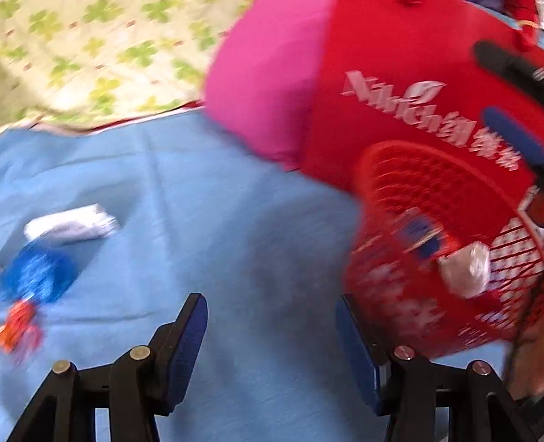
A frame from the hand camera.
depth at the blue blanket near (189, 207) (cm) = 35.7
distance to the clover-print quilt near (125, 17) minus distance to the white packet near (70, 225) (cm) = 32.6
the pink cushion near (266, 71) z distance from camera (cm) = 40.6
farthest of the spot at pixel (277, 227) and the white crumpled wad near (467, 271) = spot at pixel (277, 227)
more remote of the red gift bag near (420, 108) and the crumpled blue bag near (36, 275) = red gift bag
depth order the spot at pixel (301, 213) vs the spot at pixel (291, 401) - farther = spot at pixel (301, 213)
